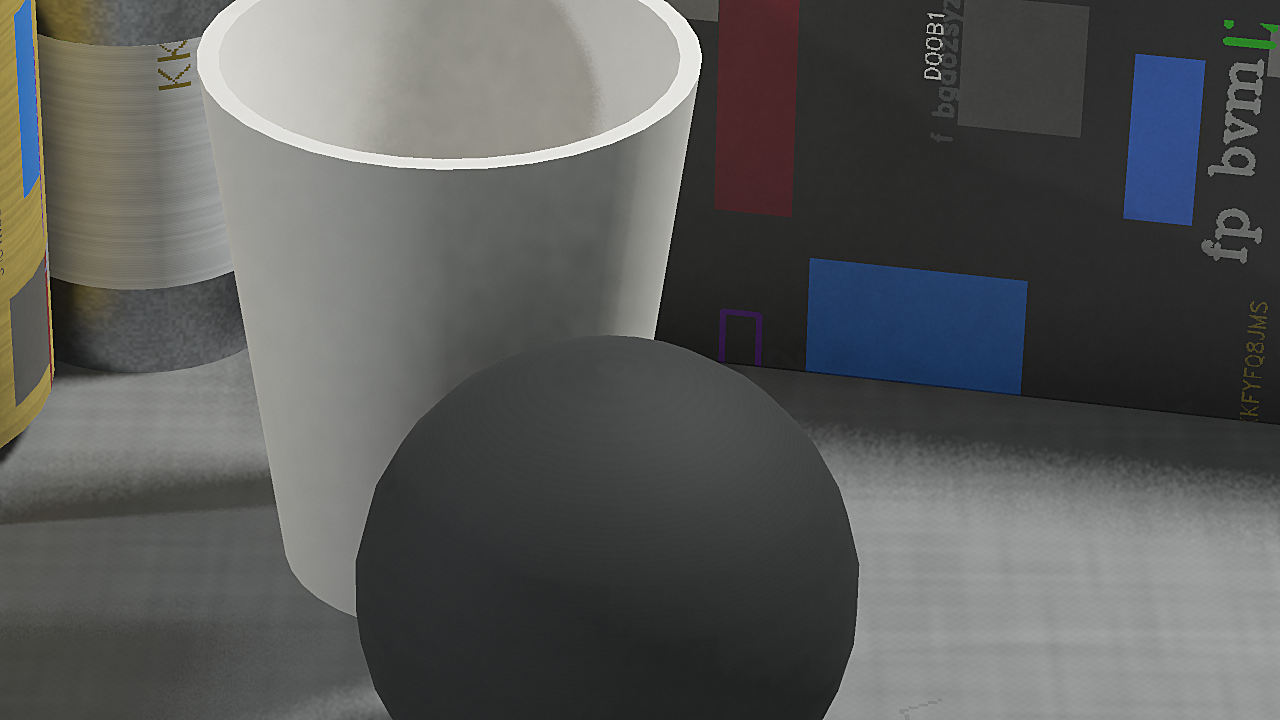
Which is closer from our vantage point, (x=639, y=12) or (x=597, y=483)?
(x=597, y=483)

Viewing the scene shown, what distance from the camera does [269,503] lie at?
707 millimetres

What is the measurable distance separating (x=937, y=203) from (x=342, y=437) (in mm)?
114

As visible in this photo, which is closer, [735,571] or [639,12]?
[735,571]

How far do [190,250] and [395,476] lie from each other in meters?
0.128

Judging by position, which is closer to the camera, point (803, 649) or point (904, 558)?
point (803, 649)

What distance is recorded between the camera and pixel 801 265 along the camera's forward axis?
2.408ft

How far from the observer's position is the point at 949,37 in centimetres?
71.0

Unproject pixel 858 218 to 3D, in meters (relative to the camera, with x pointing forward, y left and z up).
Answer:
(0.728, -0.034, 0.022)

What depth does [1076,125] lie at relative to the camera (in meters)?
0.713

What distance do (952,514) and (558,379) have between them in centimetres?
11.7

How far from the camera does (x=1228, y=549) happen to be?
2.297ft

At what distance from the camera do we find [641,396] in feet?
1.983

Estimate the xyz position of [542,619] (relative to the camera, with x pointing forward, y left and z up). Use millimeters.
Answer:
(593, 12, -33)

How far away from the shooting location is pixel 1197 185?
0.714 meters

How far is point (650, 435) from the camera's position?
0.600 meters

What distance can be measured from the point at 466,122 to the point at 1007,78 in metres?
0.083

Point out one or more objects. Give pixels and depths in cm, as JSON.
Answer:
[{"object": "cup", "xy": [426, 239], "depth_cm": 63.5}]
